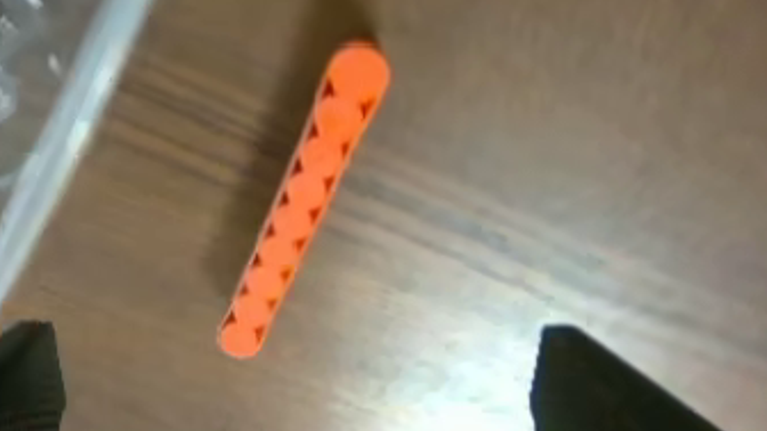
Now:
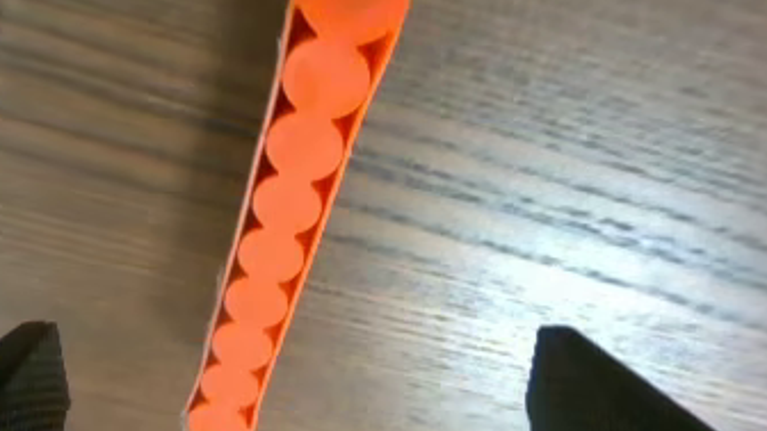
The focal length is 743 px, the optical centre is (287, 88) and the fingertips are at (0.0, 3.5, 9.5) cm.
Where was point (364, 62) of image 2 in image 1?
[360, 114]
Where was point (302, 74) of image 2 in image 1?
[326, 115]
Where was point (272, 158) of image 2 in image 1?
[302, 162]
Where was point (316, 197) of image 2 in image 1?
[323, 188]
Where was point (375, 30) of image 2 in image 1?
[367, 97]
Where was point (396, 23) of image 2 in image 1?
[378, 95]
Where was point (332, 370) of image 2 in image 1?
[311, 322]
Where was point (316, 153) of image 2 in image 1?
[326, 162]
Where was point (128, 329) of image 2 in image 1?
[183, 279]
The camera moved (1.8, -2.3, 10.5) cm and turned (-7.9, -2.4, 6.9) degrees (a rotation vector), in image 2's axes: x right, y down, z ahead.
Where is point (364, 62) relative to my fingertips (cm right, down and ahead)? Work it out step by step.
Match in image 1: (360, 114)
Lens distortion: small
With the camera's turn undone = (360, 114) rotated by (7.9, 2.4, -6.9) degrees = (388, 0)
Shift in y = 0 - 62 = -62 px
Pixels from centre = 0 - 88 = -88 px
Depth = (focal length * move down - pixels from centre * move ahead) / shift = (743 * (-2.3) - (-88) * 10.5) / (-62) = (-1708.9 - (-924)) / (-62) = -784.9 / (-62) = 12.7 cm
Right of the camera = (x - centre x) * depth / focal length = (364 - 287) * 12.7 / 743 = 1.3 cm
Down from the camera = (y - centre y) * depth / focal length = (62 - 88) * 12.7 / 743 = -0.4 cm
Offset = (right, down, depth) - fingertips = (1.3, -0.4, 12.7) - (0.0, 3.5, 9.5) = (1.3, -3.9, 3.2) cm
Would the fingertips close on that exact spot? no
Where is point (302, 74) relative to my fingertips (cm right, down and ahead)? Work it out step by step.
Match in image 1: (326, 115)
Lens distortion: small
With the camera's turn undone = (326, 115) rotated by (7.9, 2.4, -6.9) degrees = (354, 6)
Shift in y = 6 - 74 = -68 px
Pixels from centre = 6 - 88 = -82 px
Depth = (focal length * move down - pixels from centre * move ahead) / shift = (743 * (-2.3) - (-82) * 10.5) / (-68) = (-1708.9 - (-861)) / (-68) = -847.9 / (-68) = 12.5 cm
Right of the camera = (x - centre x) * depth / focal length = (302 - 287) * 12.5 / 743 = 0.3 cm
Down from the camera = (y - centre y) * depth / focal length = (74 - 88) * 12.5 / 743 = -0.2 cm
Offset = (right, down, depth) - fingertips = (0.3, -0.2, 12.5) - (0.0, 3.5, 9.5) = (0.3, -3.7, 3.0) cm
Would the fingertips close on that exact spot? no
